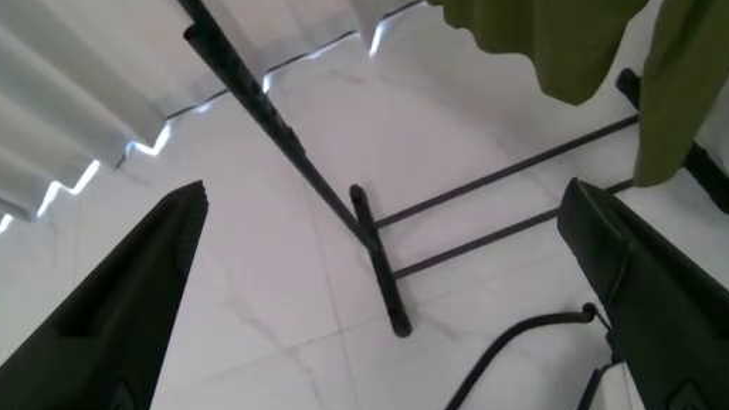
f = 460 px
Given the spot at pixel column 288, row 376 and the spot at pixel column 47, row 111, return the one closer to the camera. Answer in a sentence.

The nearer to the camera, of the spot at pixel column 288, row 376 and the spot at pixel column 47, row 111, is the spot at pixel column 288, row 376.

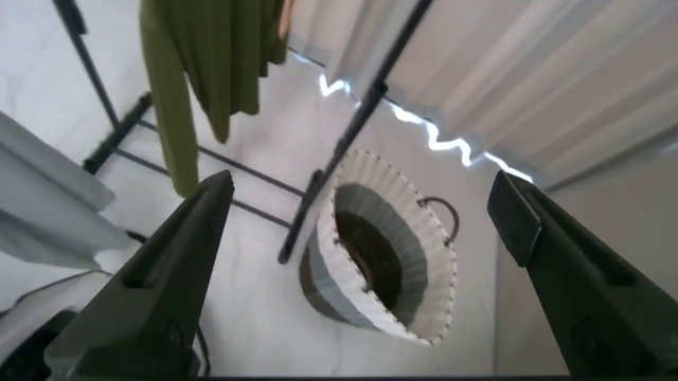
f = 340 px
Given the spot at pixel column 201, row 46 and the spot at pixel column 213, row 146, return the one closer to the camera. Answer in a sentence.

The nearer to the camera, of the spot at pixel column 201, row 46 and the spot at pixel column 213, row 146, is the spot at pixel column 201, row 46.

